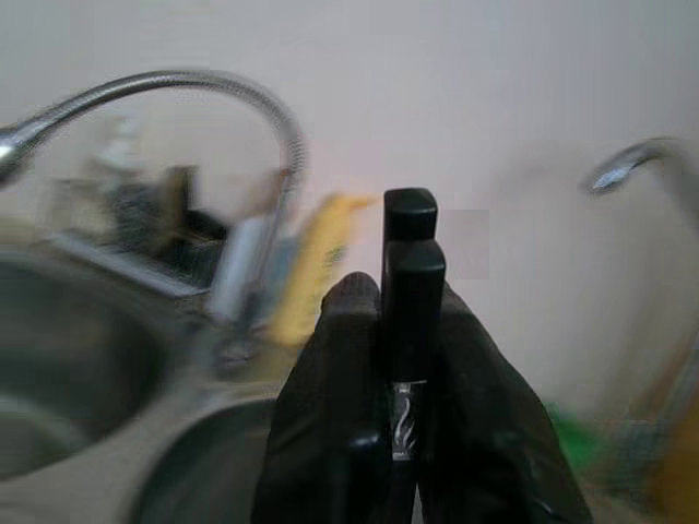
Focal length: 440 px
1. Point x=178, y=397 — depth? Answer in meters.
Maybe 0.333 m.
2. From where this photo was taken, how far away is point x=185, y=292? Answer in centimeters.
Approximately 51.0 cm.
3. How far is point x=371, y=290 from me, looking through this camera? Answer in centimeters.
Somewhere near 8.6 cm.
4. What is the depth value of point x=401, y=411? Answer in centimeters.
Point x=401, y=411 sits about 6.9 cm away.
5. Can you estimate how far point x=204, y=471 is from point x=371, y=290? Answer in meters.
About 0.262 m apart.
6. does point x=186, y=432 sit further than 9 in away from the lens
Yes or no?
yes
